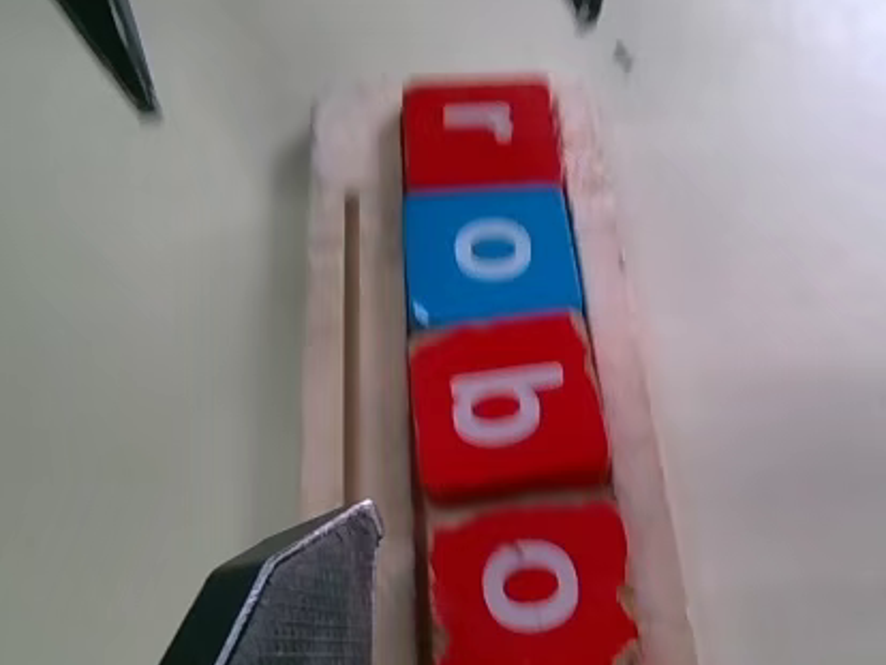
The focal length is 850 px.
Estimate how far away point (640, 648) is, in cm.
12.8
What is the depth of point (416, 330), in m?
0.147
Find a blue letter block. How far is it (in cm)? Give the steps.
Position in the image: (489, 255)
Edge pixels: (404, 262), (573, 249)
Span in the image = √((573 − 404)² + (262 − 249)²) = 169 px
Actual span ≈ 3.2 cm
Distance from the camera = focal length × actual span / span in the image = 850 × 3.2 / 169 = 16.1 cm
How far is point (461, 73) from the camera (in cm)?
19.0
